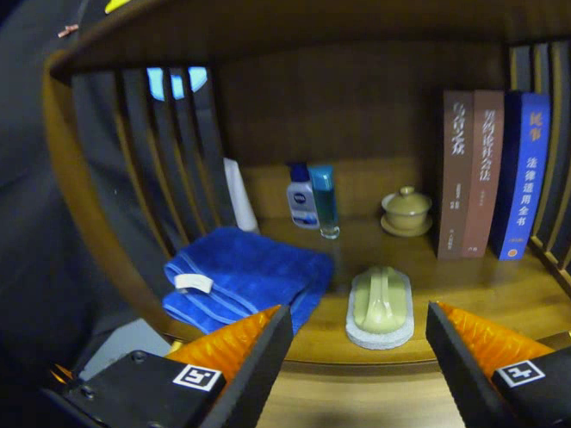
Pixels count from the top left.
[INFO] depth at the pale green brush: 253 mm
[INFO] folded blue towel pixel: <245, 275>
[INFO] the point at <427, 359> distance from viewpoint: 222 mm
